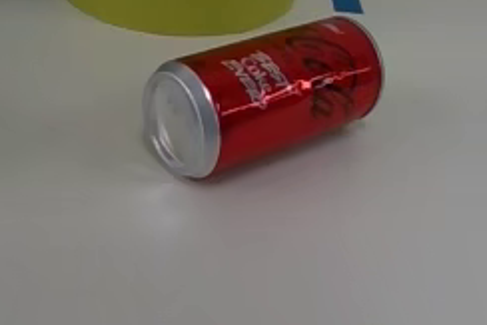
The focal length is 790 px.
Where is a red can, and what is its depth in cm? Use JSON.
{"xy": [222, 108], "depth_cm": 32.0}
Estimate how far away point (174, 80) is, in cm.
32.7
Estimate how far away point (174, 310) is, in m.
0.290
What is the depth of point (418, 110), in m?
0.415
